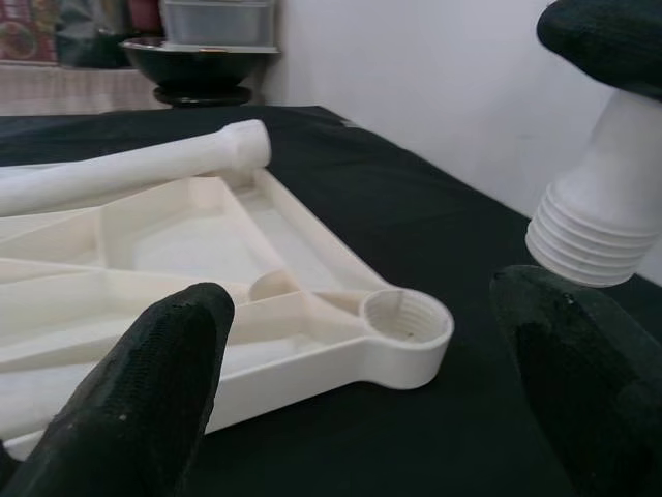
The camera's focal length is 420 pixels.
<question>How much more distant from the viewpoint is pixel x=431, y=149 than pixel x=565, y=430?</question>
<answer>Roughly 55.3 centimeters.</answer>
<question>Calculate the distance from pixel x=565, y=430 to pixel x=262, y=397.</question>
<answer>Roughly 16.1 centimeters.</answer>
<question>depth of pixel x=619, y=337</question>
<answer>Roughly 6.5 centimeters.</answer>
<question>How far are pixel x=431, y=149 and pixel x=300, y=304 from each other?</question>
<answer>Roughly 44.1 centimeters.</answer>
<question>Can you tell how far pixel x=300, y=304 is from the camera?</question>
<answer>Roughly 25.7 centimeters.</answer>
